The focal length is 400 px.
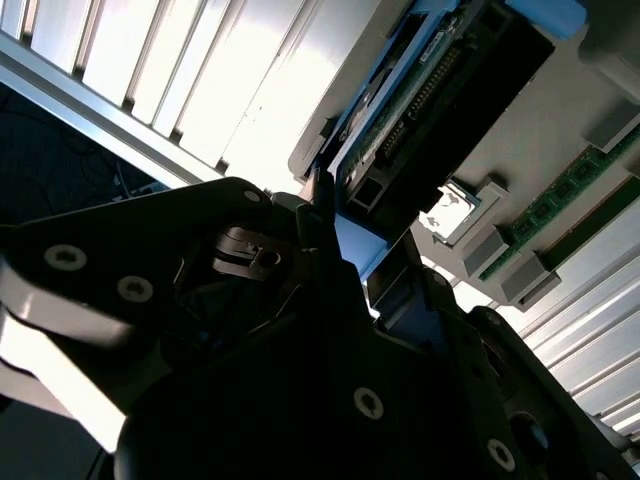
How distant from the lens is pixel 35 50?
0.279m

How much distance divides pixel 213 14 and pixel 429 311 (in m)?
0.240

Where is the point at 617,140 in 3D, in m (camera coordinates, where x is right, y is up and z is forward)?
(0.173, 0.057, 0.227)

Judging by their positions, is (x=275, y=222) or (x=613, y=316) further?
(x=613, y=316)

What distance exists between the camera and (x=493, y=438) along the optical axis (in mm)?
70

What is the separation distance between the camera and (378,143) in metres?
0.123

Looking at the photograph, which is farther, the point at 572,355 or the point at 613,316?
the point at 572,355

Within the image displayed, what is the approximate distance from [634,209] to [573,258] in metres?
0.050

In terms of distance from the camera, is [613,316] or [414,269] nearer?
[414,269]

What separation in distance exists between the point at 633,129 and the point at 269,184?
232mm

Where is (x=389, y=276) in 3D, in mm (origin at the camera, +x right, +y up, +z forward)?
(24, -13, 135)

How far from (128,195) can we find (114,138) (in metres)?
1.095

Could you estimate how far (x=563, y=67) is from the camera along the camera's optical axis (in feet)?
0.743

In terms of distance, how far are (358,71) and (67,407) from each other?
0.235m

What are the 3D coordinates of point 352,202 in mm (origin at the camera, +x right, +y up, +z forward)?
(11, 11, 126)

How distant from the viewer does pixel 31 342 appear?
0.067m

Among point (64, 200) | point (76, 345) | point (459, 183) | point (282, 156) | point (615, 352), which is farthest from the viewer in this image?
point (64, 200)

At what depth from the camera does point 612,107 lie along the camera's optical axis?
0.762 feet

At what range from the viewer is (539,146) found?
24.9cm

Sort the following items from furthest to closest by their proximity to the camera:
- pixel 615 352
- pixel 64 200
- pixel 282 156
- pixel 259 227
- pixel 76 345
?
pixel 64 200 → pixel 615 352 → pixel 282 156 → pixel 259 227 → pixel 76 345

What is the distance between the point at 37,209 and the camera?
137.3cm

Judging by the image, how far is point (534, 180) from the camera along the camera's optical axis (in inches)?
10.21
